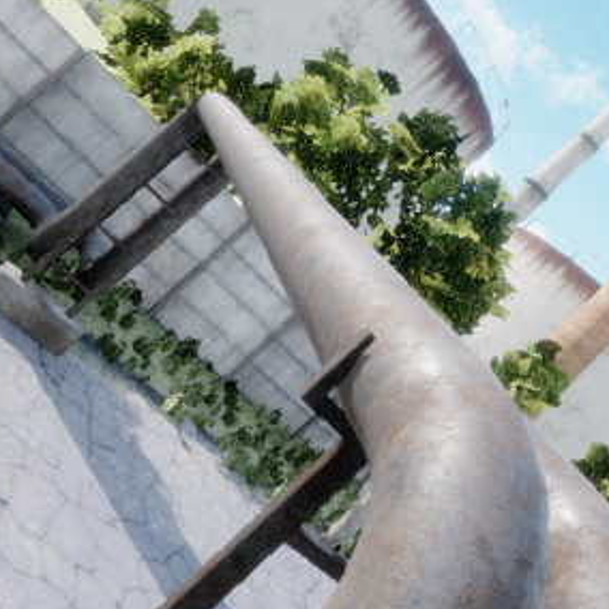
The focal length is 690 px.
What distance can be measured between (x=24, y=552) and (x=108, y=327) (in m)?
7.70

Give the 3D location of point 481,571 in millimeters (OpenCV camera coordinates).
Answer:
(492, 714, 1924)

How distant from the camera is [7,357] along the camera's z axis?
11.9m

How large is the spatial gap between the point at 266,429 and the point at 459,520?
17179mm

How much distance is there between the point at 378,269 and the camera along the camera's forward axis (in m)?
3.44

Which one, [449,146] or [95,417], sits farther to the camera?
[449,146]

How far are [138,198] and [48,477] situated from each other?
8.93 metres

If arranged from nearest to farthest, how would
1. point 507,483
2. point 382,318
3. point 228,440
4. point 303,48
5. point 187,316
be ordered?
point 507,483 → point 382,318 → point 228,440 → point 187,316 → point 303,48

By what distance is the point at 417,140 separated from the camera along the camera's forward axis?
21085 mm

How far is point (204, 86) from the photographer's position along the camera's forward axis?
2147 cm

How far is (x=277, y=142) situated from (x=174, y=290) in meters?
10.2

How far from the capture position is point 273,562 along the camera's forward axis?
1430cm

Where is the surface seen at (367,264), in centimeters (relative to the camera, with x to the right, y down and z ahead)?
(34, -22, 349)

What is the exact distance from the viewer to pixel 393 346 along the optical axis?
8.84ft

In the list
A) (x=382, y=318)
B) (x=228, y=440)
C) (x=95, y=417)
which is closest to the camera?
(x=382, y=318)

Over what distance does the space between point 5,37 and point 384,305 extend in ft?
51.5

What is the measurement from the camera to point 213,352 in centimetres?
1982

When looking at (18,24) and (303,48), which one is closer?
(18,24)

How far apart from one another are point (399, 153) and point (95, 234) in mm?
10305

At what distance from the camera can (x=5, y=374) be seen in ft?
37.7

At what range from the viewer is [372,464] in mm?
2461

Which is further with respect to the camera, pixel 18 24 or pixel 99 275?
pixel 18 24

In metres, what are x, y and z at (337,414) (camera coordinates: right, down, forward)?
(0.15, 0.44, 2.89)
